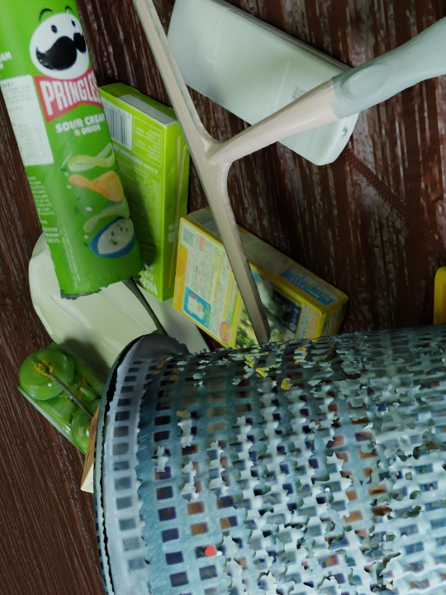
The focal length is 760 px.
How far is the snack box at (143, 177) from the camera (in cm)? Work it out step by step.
Opposite edges: (125, 84), (168, 299)
Actual size ≈ 17.5 cm
Size in the image = √((168 - 125)² + (299 - 84)²) = 219 px
Depth = focal length × actual size / size in the image = 760 × 17.5 / 219 = 60.7 cm
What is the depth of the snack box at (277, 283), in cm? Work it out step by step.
Opposite edges: (179, 223), (340, 327)
Actual size ≈ 13.9 cm
Size in the image = √((340 - 179)² + (327 - 223)²) = 192 px
Depth = focal length × actual size / size in the image = 760 × 13.9 / 192 = 55.0 cm
